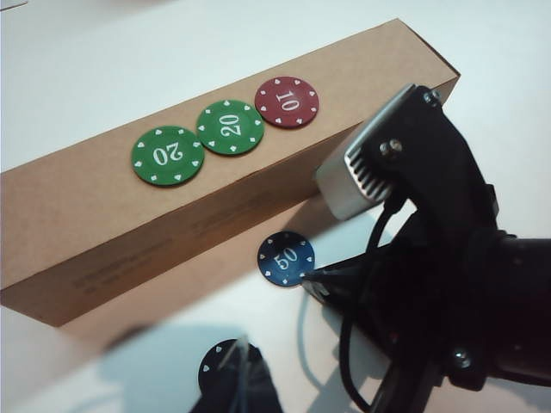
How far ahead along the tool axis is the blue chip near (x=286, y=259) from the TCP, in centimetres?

Looking down the gripper's axis, the fingertips are behind the blue chip near (x=286, y=259) by 14.8 cm.

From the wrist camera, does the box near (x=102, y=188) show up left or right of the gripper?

Relative to my fingers, the box near (x=102, y=188) is on my left.

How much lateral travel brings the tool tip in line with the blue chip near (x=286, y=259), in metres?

Compared with the fingertips, the blue chip near (x=286, y=259) sits off to the side by 0.010 m to the right.

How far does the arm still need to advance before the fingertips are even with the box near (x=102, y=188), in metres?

Counting only the direction the gripper points, the box near (x=102, y=188) is ahead of the jaw tips by 0.119 m.

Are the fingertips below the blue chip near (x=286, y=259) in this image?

Yes.

